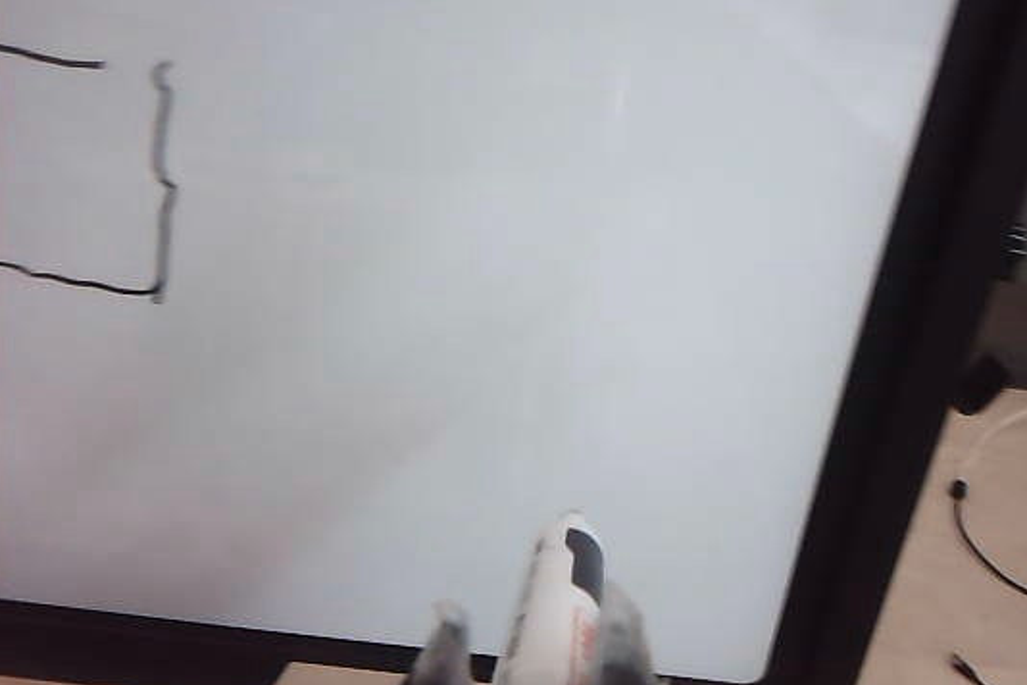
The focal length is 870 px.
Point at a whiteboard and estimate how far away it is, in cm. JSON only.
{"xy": [543, 131], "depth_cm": 29.1}
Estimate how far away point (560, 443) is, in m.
0.342
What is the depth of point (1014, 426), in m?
2.011
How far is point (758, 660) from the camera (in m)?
0.387
